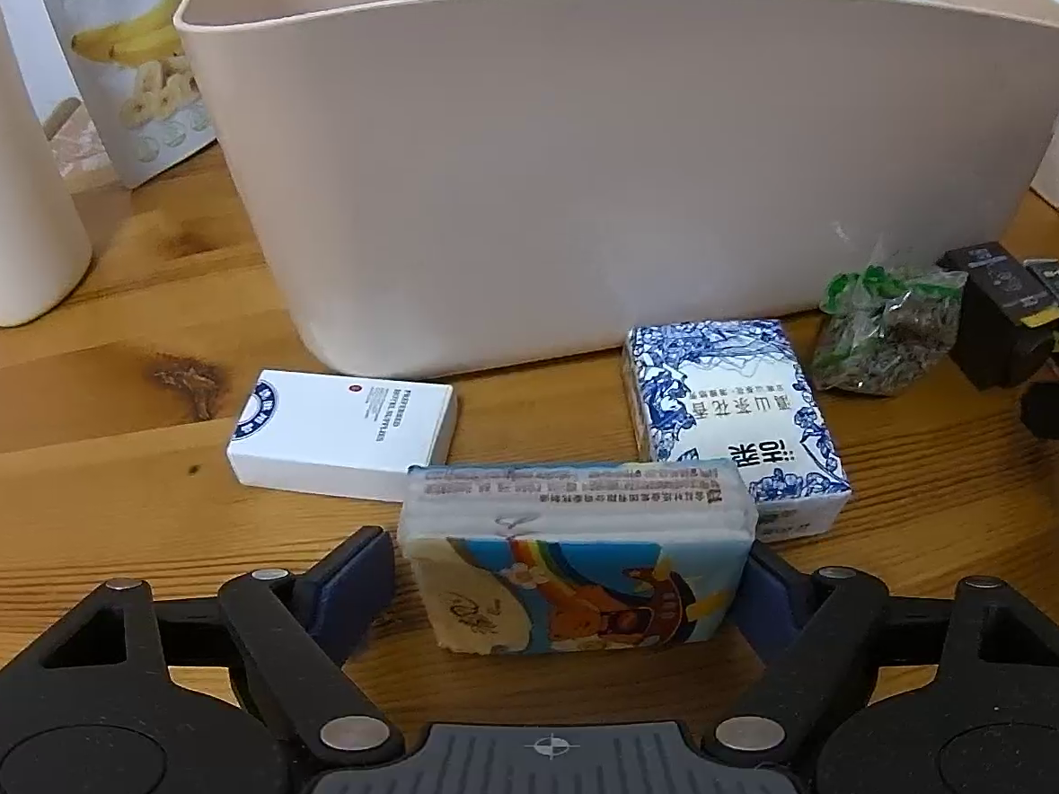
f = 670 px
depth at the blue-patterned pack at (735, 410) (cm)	17
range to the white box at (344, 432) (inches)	7
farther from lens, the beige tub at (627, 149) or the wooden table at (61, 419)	wooden table
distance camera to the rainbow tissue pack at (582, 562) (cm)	11
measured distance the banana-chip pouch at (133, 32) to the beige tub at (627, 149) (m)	0.29
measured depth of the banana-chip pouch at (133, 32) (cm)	26
